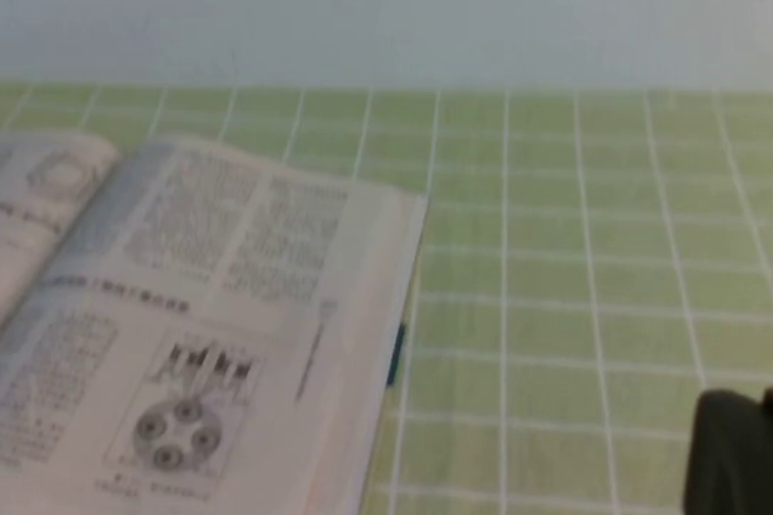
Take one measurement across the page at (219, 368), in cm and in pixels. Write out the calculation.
True size ≈ 18.5 cm
Edge pixels: (9, 322), (378, 404)
Size in pixels = √((378 − 9)² + (404 − 322)²) = 378 px
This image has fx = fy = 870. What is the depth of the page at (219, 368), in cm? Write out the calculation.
Depth = focal length × true size / size in pixels = 870 × 18.5 / 378 = 42.6 cm
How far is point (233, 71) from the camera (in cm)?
62.7
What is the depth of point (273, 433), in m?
0.40
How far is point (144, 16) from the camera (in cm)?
59.6
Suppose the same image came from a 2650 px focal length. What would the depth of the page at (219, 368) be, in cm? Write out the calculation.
Depth = focal length × true size / size in pixels = 2650 × 18.5 / 378 = 129.7 cm
